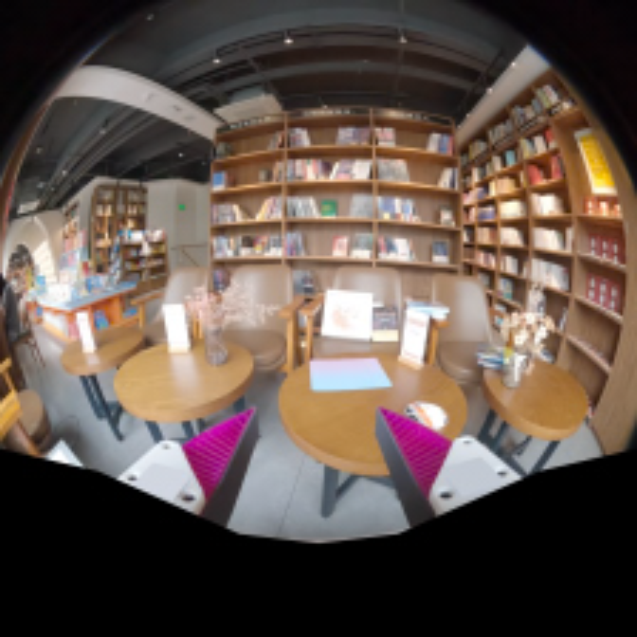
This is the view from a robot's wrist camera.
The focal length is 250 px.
the light blue mat at (351, 373) depth from viewpoint: 0.84 m.
the point at (180, 328) depth from viewpoint: 0.95 m.
the round wooden table at (348, 422) depth from viewpoint: 0.61 m.
the point at (356, 157) depth from viewpoint: 2.12 m.
the point at (393, 288) depth from viewpoint: 1.47 m.
the point at (501, 416) depth from viewpoint: 0.59 m.
